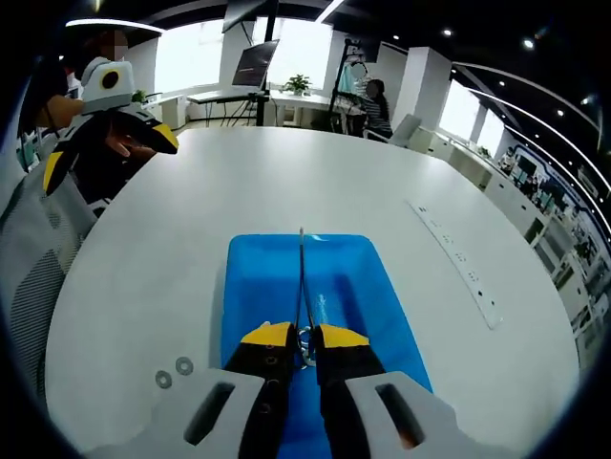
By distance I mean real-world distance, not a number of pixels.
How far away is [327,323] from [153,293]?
17.2 centimetres

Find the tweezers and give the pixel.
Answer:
[301,276]

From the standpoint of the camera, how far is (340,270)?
19.7 cm

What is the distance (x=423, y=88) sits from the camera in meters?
2.63

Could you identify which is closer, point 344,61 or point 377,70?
point 344,61

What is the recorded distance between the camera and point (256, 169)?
36.3 centimetres

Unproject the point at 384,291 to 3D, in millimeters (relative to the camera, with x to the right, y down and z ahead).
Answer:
(61, 45, 146)

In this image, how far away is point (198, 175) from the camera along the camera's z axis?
0.32 meters

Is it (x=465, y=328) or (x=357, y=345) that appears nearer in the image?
(x=357, y=345)

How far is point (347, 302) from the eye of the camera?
0.18 meters

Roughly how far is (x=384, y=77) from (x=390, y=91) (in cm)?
35.0

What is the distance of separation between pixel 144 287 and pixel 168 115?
14.255 ft

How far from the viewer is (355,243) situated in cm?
17.8

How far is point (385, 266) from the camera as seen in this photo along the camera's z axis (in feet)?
0.75

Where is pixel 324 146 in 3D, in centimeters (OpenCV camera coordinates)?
(5.0, -24.5, 53.3)

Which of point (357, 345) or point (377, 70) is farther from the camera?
point (377, 70)

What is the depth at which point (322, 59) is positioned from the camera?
297.4 centimetres

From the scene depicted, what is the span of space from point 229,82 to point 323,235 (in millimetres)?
4585
